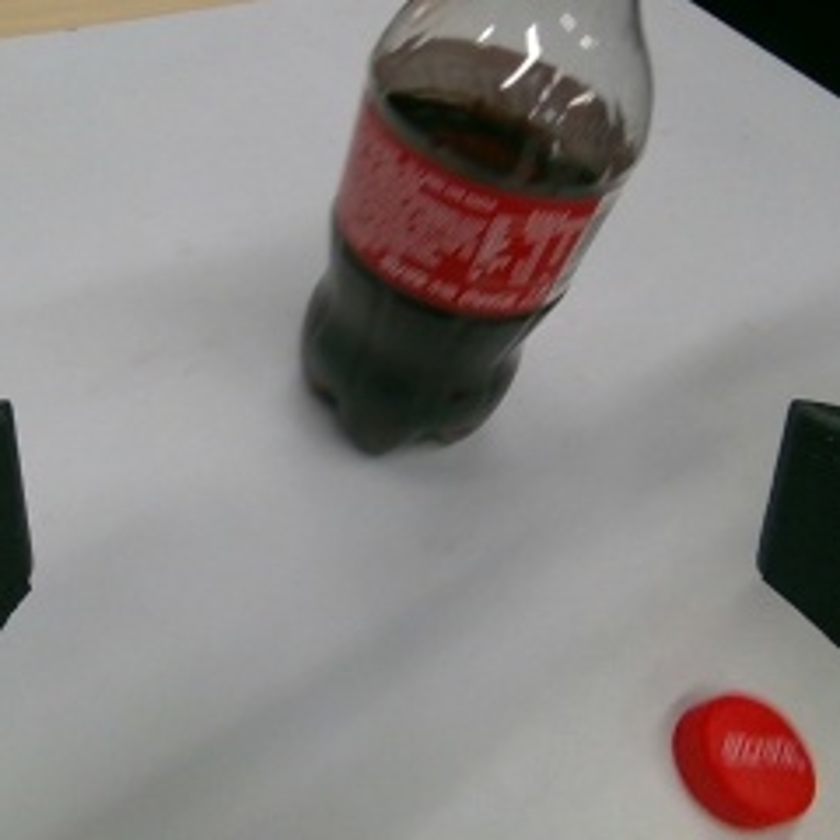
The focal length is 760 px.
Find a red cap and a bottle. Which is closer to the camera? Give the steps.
Red cap: pixel (747, 771), depth: about 18.1 cm
Bottle: pixel (505, 113), depth: about 15.2 cm
Comparison: 15.2 < 18.1
Answer: bottle
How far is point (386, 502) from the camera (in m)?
0.218
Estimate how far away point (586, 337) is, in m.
0.277
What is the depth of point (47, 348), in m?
0.227
